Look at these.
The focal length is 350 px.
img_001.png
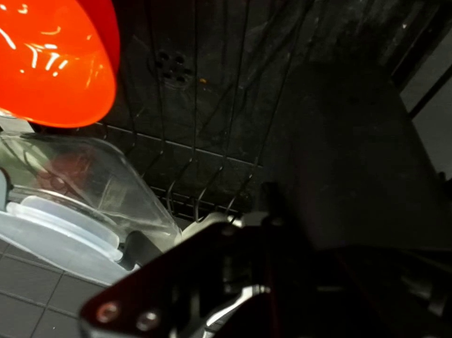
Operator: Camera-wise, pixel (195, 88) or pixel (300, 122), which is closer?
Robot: Pixel (300, 122)
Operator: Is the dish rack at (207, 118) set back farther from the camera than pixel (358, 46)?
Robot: Yes
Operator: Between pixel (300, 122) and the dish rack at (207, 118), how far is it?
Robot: 0.152m
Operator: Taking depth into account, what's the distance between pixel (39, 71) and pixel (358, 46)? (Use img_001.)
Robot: 0.195m
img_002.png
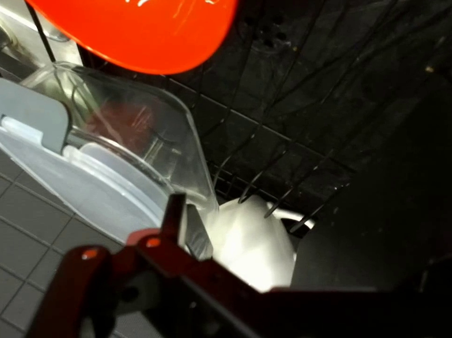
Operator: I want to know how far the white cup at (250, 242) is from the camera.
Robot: 0.333m
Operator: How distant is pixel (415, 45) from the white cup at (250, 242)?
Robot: 0.215m
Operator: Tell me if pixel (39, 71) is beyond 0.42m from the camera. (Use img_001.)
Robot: No
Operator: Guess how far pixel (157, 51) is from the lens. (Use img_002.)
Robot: 0.177m
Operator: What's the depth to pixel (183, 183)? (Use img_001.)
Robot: 0.365m
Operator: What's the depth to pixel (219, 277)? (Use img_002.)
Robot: 0.089m
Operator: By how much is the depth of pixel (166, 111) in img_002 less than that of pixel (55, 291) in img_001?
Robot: 0.277m
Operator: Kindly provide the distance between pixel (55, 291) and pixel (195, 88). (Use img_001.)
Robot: 0.384m
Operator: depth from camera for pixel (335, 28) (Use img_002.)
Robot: 0.200m
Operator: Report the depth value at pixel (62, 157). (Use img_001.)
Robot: 0.224m
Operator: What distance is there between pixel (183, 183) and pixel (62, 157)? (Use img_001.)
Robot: 0.156m
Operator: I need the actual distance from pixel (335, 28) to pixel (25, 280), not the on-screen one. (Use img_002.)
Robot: 0.446m
